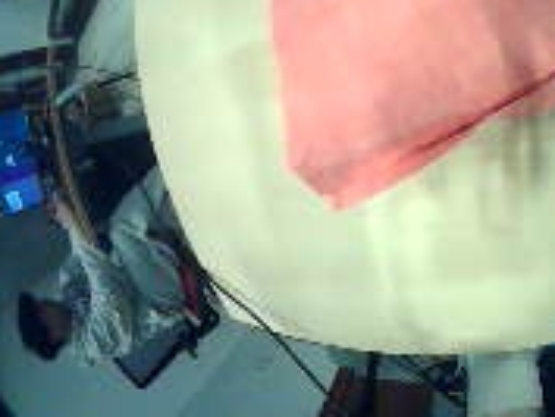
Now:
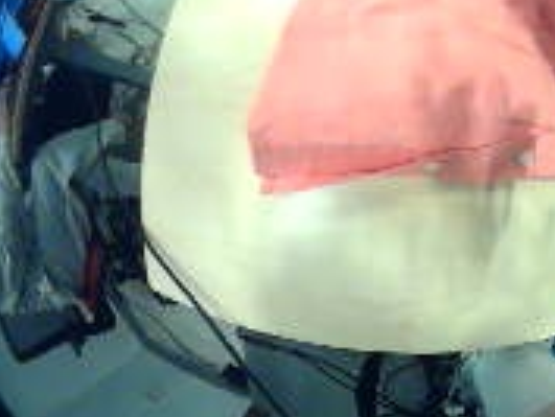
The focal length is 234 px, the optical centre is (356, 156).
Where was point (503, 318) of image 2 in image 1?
[469, 341]
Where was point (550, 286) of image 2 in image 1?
[513, 323]
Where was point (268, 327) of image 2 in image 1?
[307, 338]
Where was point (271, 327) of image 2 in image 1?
[309, 338]
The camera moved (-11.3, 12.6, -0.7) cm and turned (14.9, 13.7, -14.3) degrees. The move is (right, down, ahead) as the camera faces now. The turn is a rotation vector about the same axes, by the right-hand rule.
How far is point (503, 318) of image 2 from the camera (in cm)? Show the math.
Same point in image 1: (469, 341)
Lens distortion: too large to triangulate
Depth by eye ≈ 16.5 cm
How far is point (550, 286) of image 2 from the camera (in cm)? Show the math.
Same point in image 1: (513, 323)
Lens distortion: too large to triangulate
Depth by eye ≈ 16.2 cm
